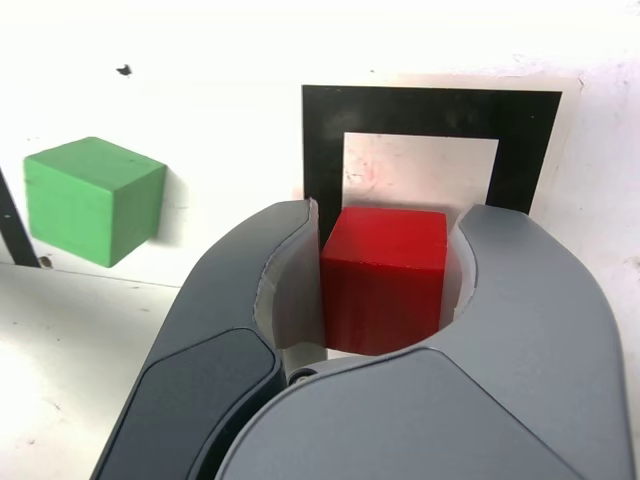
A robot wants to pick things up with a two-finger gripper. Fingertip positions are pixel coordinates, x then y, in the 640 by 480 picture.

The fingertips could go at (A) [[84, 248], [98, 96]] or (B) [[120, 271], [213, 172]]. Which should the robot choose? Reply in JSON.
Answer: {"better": "A", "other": "slips"}

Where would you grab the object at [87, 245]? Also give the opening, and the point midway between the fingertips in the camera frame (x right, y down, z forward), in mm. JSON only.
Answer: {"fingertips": [[42, 141], [183, 234]], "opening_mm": 79, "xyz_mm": [-99, -25, 189]}

